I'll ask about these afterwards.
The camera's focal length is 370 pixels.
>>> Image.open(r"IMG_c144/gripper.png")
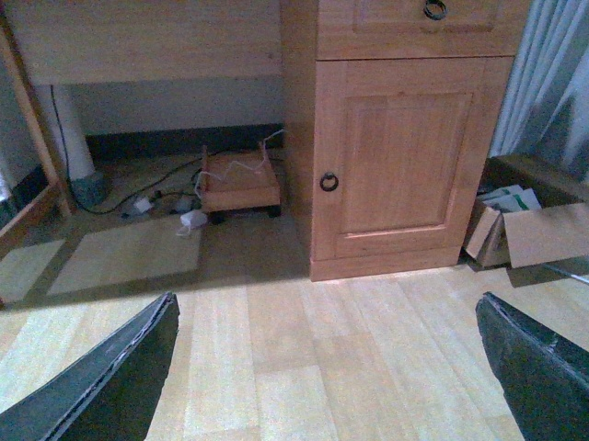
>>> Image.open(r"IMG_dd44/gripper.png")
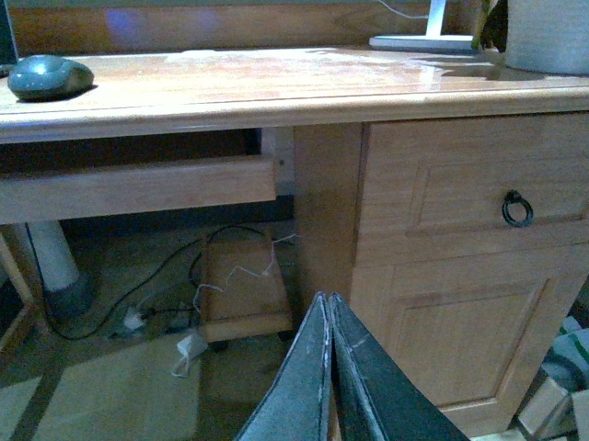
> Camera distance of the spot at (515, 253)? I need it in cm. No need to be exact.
Approximately 53 cm
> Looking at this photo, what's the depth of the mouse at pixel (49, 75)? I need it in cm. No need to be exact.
Approximately 35 cm
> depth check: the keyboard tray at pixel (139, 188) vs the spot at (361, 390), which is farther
The keyboard tray at pixel (139, 188)
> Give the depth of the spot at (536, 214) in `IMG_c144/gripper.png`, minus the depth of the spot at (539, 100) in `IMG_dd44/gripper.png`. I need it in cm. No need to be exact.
46 cm
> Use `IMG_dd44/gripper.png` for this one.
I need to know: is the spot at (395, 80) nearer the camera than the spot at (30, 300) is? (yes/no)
Yes
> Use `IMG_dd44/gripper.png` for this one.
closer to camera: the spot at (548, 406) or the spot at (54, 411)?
The spot at (548, 406)
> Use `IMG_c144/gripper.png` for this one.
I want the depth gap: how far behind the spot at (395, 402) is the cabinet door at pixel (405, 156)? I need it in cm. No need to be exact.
Approximately 17 cm
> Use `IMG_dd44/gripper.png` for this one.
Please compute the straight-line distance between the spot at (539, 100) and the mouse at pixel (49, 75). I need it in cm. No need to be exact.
Approximately 50 cm
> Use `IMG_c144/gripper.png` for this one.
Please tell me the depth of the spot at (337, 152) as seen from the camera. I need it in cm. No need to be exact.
Approximately 78 cm
